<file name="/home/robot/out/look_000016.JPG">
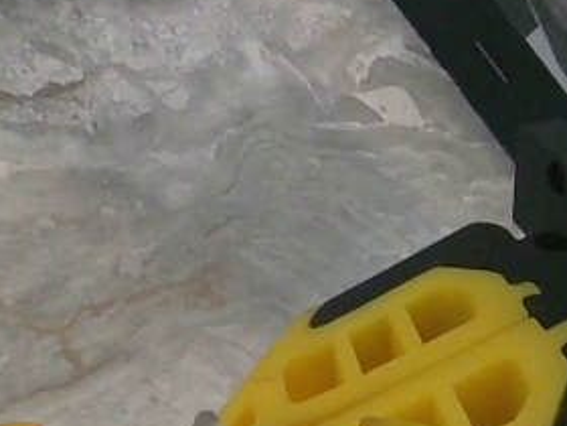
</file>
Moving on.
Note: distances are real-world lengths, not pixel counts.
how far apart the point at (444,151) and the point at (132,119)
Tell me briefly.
~15.1 cm
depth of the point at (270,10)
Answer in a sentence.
It's 32.4 cm away.
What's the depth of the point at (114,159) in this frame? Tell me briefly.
About 25.6 cm.
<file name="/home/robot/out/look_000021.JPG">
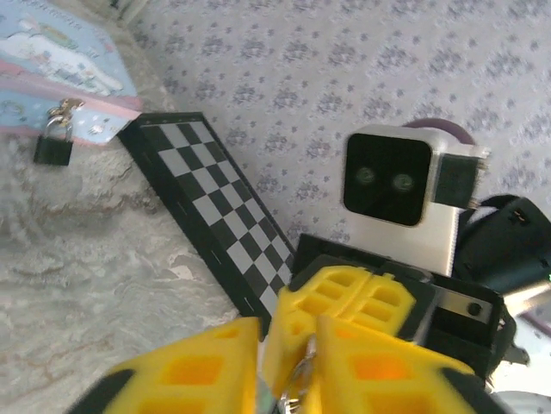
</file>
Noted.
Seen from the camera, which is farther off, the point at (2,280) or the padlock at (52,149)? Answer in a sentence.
The padlock at (52,149) is deeper.
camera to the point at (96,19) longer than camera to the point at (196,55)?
No.
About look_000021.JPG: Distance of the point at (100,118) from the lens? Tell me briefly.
37.6 cm, roughly.
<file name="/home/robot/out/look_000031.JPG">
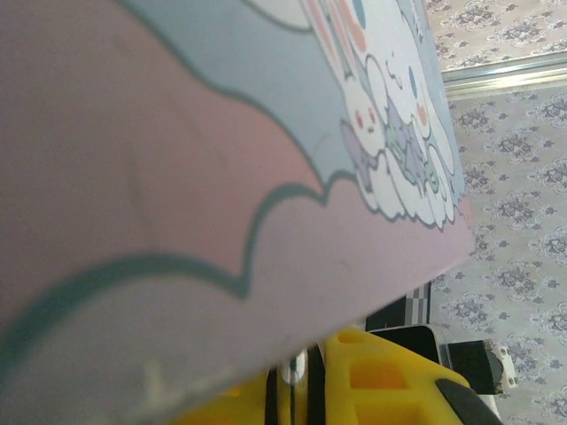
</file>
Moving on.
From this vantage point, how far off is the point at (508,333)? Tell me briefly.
Roughly 53.5 cm.
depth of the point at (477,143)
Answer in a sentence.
I'd estimate 63.0 cm.
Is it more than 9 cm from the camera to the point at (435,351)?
Yes.
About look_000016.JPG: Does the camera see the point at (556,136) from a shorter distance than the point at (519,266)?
No.
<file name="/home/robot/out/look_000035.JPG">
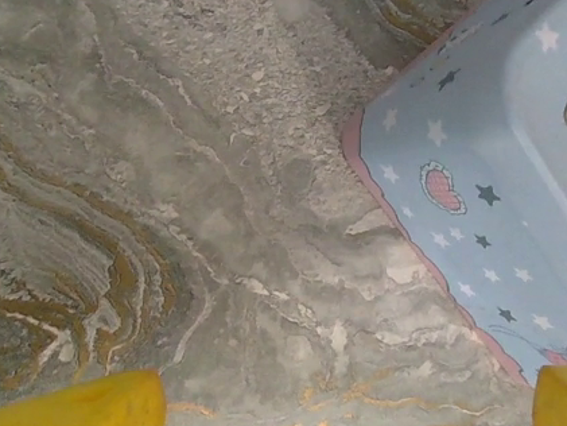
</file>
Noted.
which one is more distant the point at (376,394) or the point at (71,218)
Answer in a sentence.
The point at (376,394) lies farther out.
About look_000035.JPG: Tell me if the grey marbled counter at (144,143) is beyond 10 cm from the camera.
Yes.
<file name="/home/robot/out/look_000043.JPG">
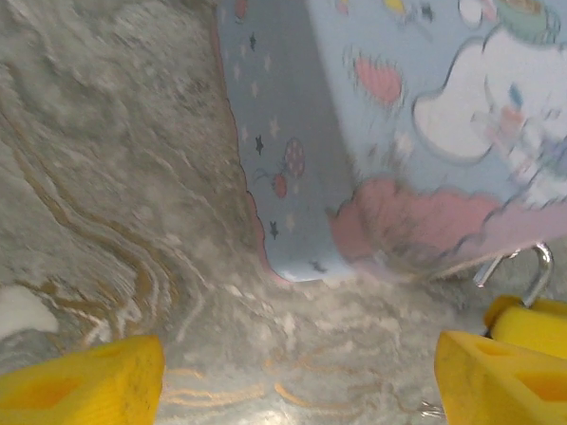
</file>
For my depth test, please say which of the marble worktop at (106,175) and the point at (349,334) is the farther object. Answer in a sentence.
The point at (349,334) is further.
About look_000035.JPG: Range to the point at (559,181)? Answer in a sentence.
The depth is 10.3 cm.
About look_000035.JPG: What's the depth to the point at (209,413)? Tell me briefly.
Depth: 15.1 cm.
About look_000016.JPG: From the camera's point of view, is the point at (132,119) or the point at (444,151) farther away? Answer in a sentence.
The more distant is the point at (444,151).
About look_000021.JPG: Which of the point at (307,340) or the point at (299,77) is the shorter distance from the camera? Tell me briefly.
the point at (307,340)
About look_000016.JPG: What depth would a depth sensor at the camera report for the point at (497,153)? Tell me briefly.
37.8 cm, roughly.
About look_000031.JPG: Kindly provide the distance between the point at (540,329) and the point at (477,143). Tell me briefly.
~32.3 cm
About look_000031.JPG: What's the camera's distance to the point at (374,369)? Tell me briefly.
Around 7.0 cm.
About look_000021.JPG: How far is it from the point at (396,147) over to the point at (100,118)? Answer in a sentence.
It's about 34.7 cm.
